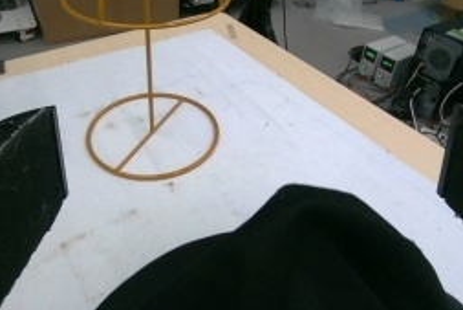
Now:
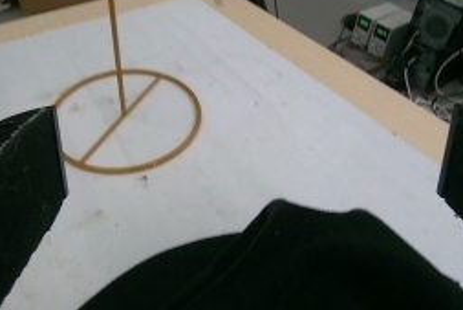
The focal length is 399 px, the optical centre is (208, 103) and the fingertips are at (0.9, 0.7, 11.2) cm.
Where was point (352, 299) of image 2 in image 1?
[335, 251]
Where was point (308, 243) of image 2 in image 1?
[303, 206]
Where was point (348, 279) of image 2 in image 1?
[332, 235]
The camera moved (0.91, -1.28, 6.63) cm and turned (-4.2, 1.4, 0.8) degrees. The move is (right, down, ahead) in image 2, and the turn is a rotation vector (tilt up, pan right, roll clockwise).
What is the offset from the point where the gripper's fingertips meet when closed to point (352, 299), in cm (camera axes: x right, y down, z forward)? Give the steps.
In image 1: (335, 251)
Lens distortion: small
Without the rotation = (335, 251) rotated by (4.2, -1.4, -0.8) degrees = (323, 216)
Parallax in y = 216 - 299 = -83 px
Pixels from centre = 216 - 103 = 113 px
Depth = (focal length * move down - pixels from centre * move ahead) / parallax = (399 * (-1.28) - 113 * 6.63) / (-83) = (-510.72 - 749.19) / (-83) = -1259.91 / (-83) = 15.2 cm
Right of the camera = (x - centre x) * depth / focal length = (352 - 208) * 15.2 / 399 = 5.5 cm
Down from the camera = (y - centre y) * depth / focal length = (299 - 103) * 15.2 / 399 = 7.5 cm
From the fingertips = (right, down, depth) - fingertips = (5.5, 7.5, 15.2) - (0.9, 0.7, 11.2) = (4.6, 6.8, 4.0) cm
If I closed now, would that point be between the fingertips? no
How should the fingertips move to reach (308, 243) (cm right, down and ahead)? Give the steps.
In image 1: (303, 206)
Lens distortion: small
Without the rotation = (303, 206) rotated by (4.2, -1.4, -0.8) degrees = (293, 174)
Parallax in y = 174 - 243 = -69 px
Pixels from centre = 174 - 103 = 71 px
Depth = (focal length * move down - pixels from centre * move ahead) / parallax = (399 * (-1.28) - 71 * 6.63) / (-69) = (-510.72 - 470.73) / (-69) = -981.45 / (-69) = 14.2 cm
Right of the camera = (x - centre x) * depth / focal length = (308 - 208) * 14.2 / 399 = 3.6 cm
Down from the camera = (y - centre y) * depth / focal length = (243 - 103) * 14.2 / 399 = 5.0 cm
From the fingertips = (right, down, depth) - fingertips = (3.6, 5.0, 14.2) - (0.9, 0.7, 11.2) = (2.7, 4.3, 3.0) cm
If I closed now, would that point be between the fingertips? no
